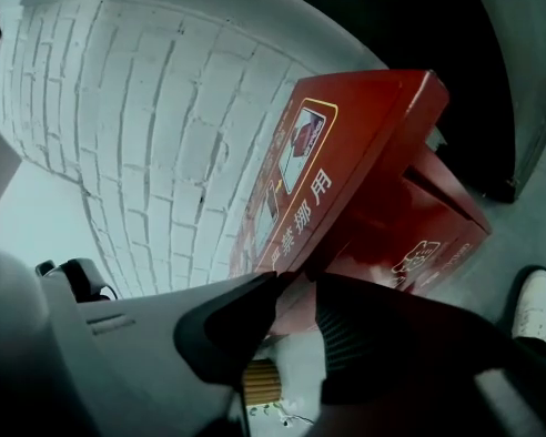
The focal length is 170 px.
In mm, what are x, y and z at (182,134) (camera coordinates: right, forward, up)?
(-156, 248, 134)

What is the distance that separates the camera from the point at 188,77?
7.39 inches

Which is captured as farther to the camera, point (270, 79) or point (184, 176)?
point (184, 176)

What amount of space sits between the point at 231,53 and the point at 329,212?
259mm

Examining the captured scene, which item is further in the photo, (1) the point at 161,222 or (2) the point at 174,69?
(1) the point at 161,222

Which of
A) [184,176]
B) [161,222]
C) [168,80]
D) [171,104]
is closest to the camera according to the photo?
[168,80]

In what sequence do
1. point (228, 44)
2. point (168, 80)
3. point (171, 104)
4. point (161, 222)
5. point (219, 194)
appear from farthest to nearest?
point (161, 222)
point (219, 194)
point (171, 104)
point (168, 80)
point (228, 44)

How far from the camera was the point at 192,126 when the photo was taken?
0.242m

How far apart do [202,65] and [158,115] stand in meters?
0.108

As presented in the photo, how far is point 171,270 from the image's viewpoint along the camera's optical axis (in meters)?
0.502

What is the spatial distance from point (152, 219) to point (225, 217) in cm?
17.8

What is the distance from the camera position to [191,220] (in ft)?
1.230

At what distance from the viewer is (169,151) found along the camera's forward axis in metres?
0.265

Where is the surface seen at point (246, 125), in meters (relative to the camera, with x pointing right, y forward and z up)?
(-0.046, 0.249, 0.149)

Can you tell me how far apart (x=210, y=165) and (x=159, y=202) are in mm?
151

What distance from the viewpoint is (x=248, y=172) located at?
1.012 feet

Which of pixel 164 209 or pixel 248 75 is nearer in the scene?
pixel 248 75

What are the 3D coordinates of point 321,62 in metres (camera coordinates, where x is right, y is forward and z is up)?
(0.062, 0.171, 0.222)

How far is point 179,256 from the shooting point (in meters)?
0.459

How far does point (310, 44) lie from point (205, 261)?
54.1cm

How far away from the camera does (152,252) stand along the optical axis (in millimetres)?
442

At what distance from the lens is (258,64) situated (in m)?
0.183

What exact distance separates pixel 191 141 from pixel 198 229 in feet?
0.686
